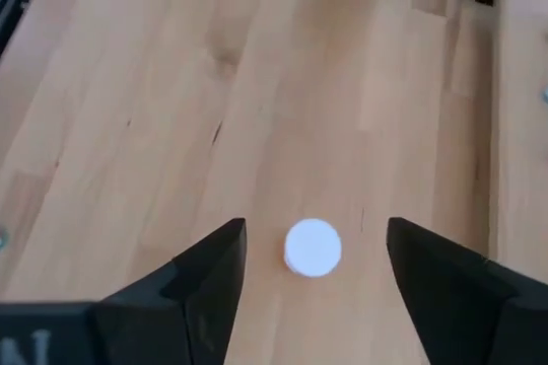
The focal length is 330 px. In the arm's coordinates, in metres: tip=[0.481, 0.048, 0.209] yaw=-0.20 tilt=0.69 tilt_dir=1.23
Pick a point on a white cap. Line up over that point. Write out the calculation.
White cap: pixel (312, 246)
Spot straight below the gripper: (273, 270)
Gap right in the image ≈ 0.025 m
Gap up in the image ≈ 0.014 m
Image right, in the arm's axes = (cos(yaw), sin(yaw)) = (cos(-0.20), sin(-0.20)) = (0.980, -0.199)
Image up, in the arm's axes = (-sin(yaw), cos(yaw)) = (0.199, 0.980)
Move = gap right × image right + gap up × image up = 0.025 × (0.980, -0.199) + 0.014 × (0.199, 0.980) = (0.027, 0.009) m
Goal = tip + move = (0.481, 0.048) + (0.027, 0.009) = (0.508, 0.057) m
Distance to move = √(0.027² + 0.009²) = 0.028 m
Lined up before the move (within 0.02 m)? 0.028 ≥ 0.02, so no
